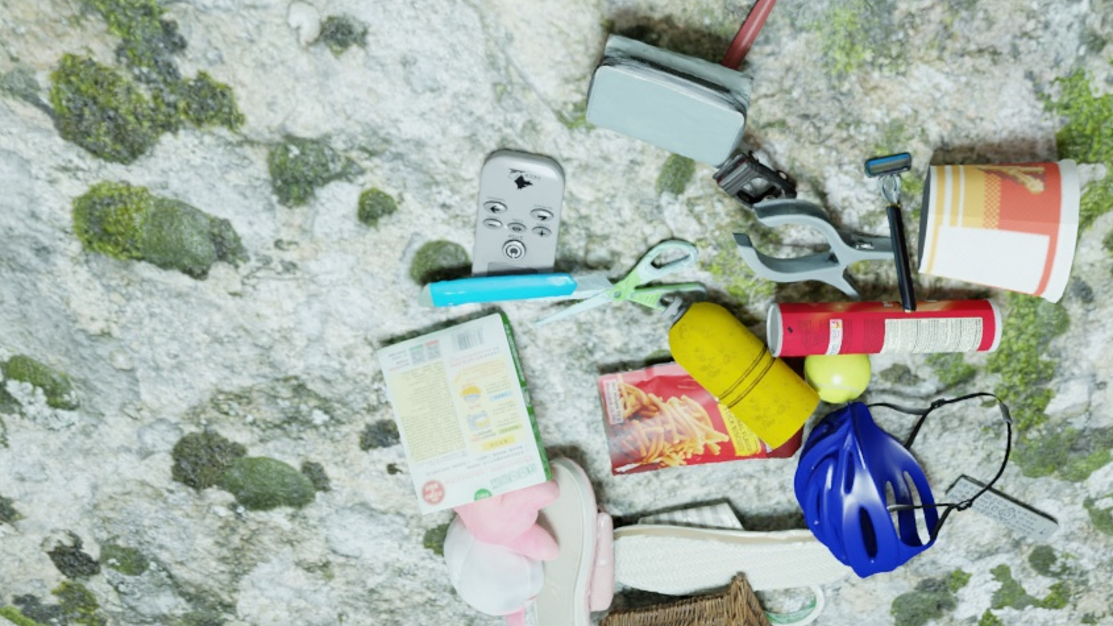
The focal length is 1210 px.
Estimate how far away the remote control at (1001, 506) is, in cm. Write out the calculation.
Opposite edges: (951, 485), (1054, 532)
True size parallel to the image plane ~ 12.5 cm
Apparent size = sqrt((1054 - 951)**2 + (532 - 485)**2) = 113 px
Depth = focal length * true size / apparent size = 1210 * 12.5 / 113 = 133.8 cm
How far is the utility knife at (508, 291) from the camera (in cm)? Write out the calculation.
Opposite edges: (427, 294), (611, 282)
True size parallel to the image plane ~ 17.1 cm
Apparent size = sqrt((611 - 427)**2 + (294 - 282)**2) = 184 px
Depth = focal length * true size / apparent size = 1210 * 17.1 / 184 = 112.5 cm
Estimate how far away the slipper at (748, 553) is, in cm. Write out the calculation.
Opposite edges: (615, 559), (850, 569)
True size parallel to the image plane ~ 25.8 cm
Apparent size = sqrt((850 - 615)**2 + (569 - 559)**2) = 235 px
Depth = focal length * true size / apparent size = 1210 * 25.8 / 235 = 132.8 cm
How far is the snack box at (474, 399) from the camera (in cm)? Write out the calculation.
Opposite edges: (439, 329), (488, 498)
True size parallel to the image plane ~ 17.0 cm
Apparent size = sqrt((488 - 439)**2 + (498 - 329)**2) = 176 px
Depth = focal length * true size / apparent size = 1210 * 17.0 / 176 = 116.9 cm
